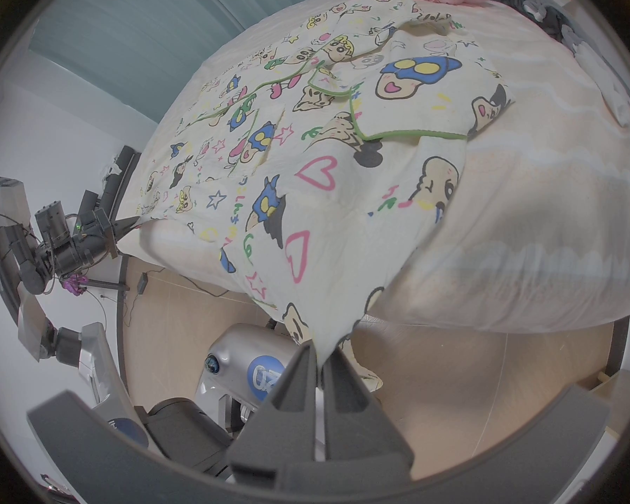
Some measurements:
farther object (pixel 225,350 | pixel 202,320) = pixel 202,320
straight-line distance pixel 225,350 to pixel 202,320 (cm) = 57.9
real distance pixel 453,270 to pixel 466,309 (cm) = 2.8
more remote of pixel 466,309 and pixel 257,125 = pixel 257,125
